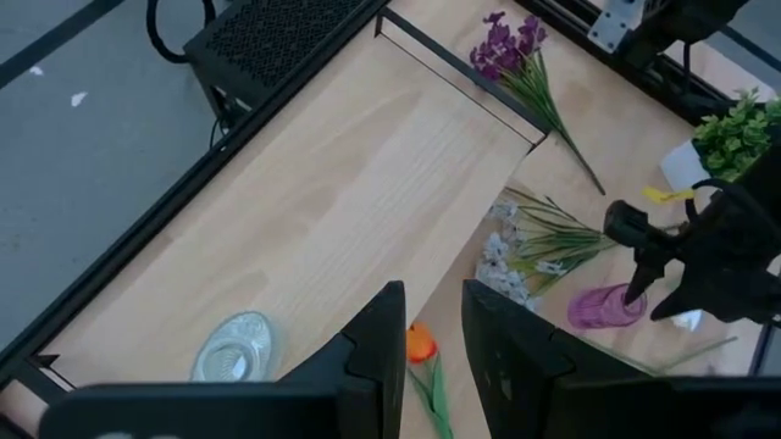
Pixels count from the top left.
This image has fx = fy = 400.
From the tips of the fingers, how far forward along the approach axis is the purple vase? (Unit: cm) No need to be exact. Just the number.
31
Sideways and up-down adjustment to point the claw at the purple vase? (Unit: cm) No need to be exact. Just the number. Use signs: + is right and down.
+23, +20
